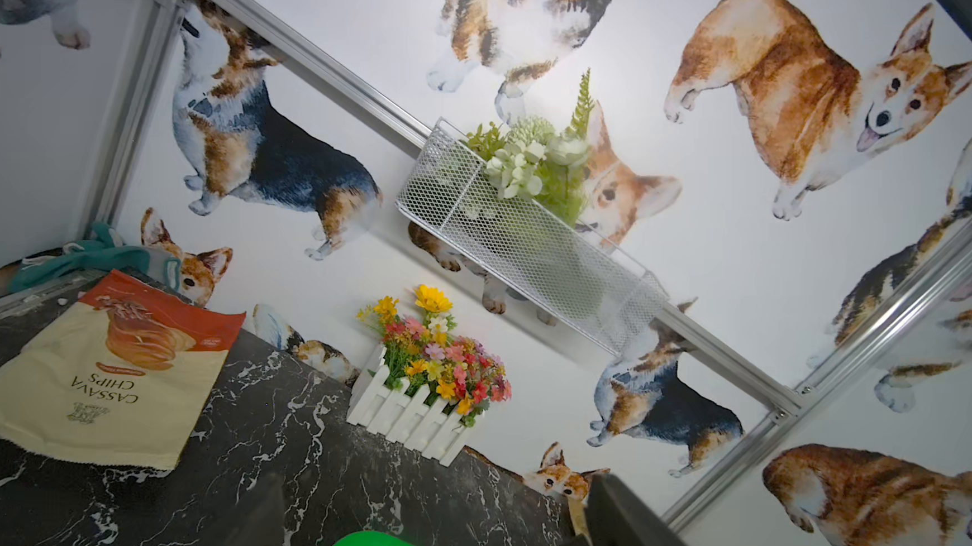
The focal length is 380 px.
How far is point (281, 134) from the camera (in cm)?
56.6
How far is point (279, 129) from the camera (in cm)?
56.4
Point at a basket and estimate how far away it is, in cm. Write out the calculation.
Position in the image: (582, 279)
Endpoints: (502, 280), (551, 213)
Apparent span = sqrt((551 - 502)^2 + (280 - 213)^2) = 83 px
Physical span ≈ 10.2 cm
Depth = focal length * physical span / apparent span = 380 * 10.2 / 83 = 46.7 cm
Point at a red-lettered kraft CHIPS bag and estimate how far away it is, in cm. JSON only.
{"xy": [101, 391], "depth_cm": 41.7}
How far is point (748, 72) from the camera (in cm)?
54.3
